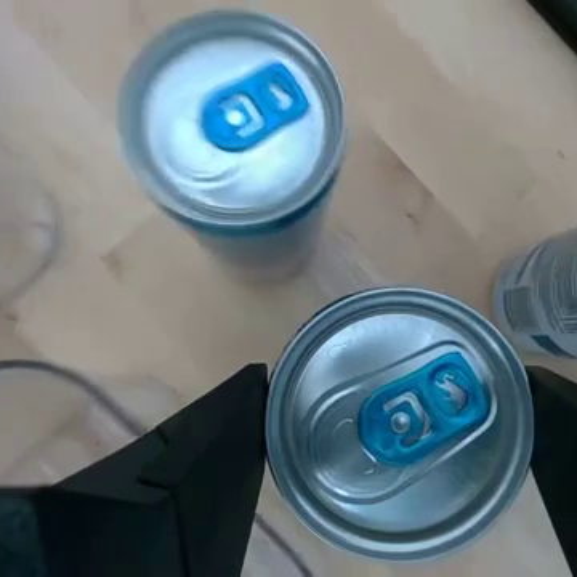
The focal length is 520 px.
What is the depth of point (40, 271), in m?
0.236
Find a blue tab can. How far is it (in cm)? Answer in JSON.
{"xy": [229, 103], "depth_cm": 11.9}
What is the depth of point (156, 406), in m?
0.238
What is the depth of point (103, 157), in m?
0.243
